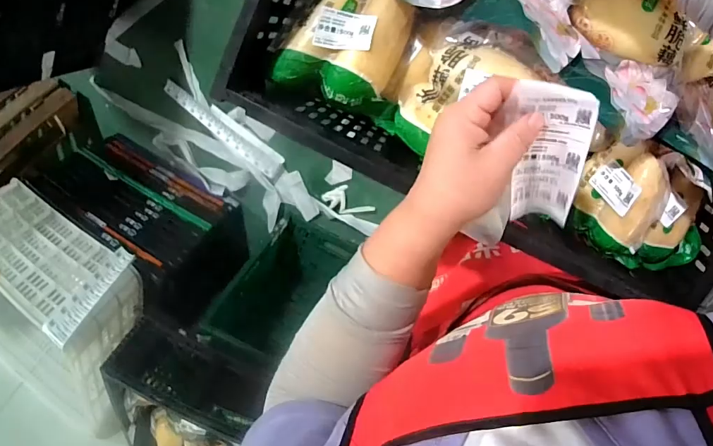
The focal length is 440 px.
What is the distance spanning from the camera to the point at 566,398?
19.0 cm

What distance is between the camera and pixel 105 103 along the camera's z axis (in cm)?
137.8

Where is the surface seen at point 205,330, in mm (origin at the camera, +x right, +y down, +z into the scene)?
(-335, 231, 888)

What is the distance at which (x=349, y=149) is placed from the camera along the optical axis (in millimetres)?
400

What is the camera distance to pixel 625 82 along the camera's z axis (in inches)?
14.04

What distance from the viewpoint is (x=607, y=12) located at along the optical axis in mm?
343

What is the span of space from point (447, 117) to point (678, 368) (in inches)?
8.73

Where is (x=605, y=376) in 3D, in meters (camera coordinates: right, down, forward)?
(0.125, 0.084, 0.190)

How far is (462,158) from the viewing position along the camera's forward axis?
0.290 metres

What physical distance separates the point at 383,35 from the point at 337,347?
28.8 centimetres

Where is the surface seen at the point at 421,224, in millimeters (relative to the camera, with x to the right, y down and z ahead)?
(45, 1, 302)

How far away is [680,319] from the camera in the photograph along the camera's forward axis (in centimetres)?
20.4

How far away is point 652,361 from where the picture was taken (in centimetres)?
18.3

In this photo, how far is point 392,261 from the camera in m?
0.310
